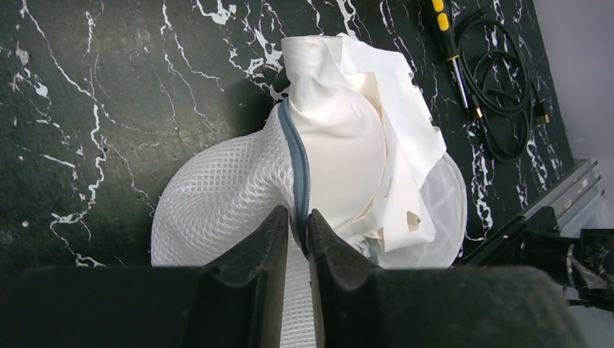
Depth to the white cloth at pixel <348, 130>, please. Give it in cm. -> About 20.5 centimeters from the camera.
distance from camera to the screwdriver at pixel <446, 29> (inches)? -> 14.1 inches from the camera.
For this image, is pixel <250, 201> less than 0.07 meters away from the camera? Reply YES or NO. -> NO
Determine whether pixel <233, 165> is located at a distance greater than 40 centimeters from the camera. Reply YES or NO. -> NO
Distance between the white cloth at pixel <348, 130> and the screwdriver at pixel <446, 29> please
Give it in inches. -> Estimated: 9.8 inches.
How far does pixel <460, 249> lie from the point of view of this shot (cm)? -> Around 37.1 centimeters.
